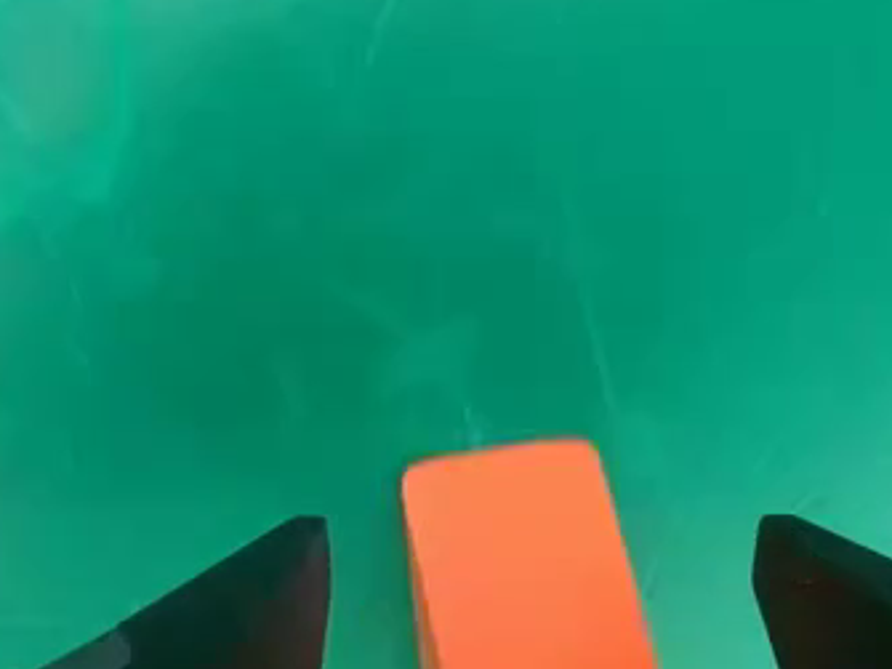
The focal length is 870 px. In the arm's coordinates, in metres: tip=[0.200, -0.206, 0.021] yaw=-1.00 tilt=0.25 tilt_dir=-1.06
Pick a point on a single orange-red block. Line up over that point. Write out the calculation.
Single orange-red block: at (531, 609)
Going straight down, the gripper lands at: (536, 556)
Offset right in the image: about -0.007 m
Offset up in the image: about 0.006 m, after correcting for the viewing angle (in raw pixels, the point is below the landing spot)
Image right, in the arm's axes = (cos(yaw), sin(yaw)) = (cos(-1.00), sin(-1.00)) = (0.540, -0.841)
Image up, in the arm's axes = (-sin(yaw), cos(yaw)) = (0.841, 0.540)
Move = offset right * image right + offset up * image up = -0.007 * (0.540, -0.841) + 0.006 * (0.841, 0.540) = (0.001, 0.009) m
Goal = tip + move = (0.200, -0.206) + (0.001, 0.009) = (0.201, -0.197) m
Distance to move = sqrt(0.001^2 + 0.009^2) = 0.009 m
Lined up before moving (within 0.02 m)? 0.009 < 0.02, so yes
